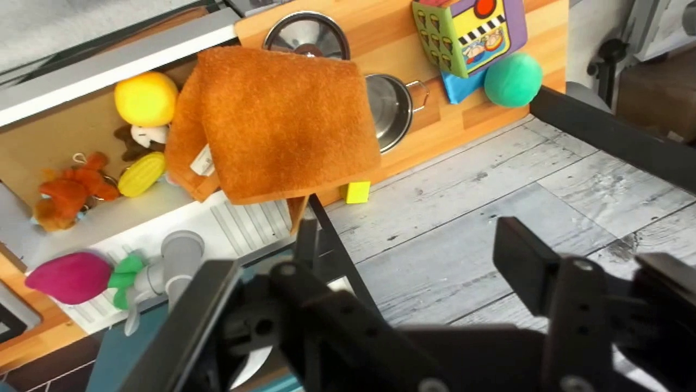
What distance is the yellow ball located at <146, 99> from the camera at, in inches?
The depth is 16.9 in.

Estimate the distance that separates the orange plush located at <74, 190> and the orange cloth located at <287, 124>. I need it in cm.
Around 26.9 cm, point to point.

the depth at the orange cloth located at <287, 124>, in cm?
40.2 cm or so.

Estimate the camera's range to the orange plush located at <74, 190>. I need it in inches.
The orange plush located at <74, 190> sits about 18.1 in away.

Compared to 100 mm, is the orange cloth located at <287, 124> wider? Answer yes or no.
Yes

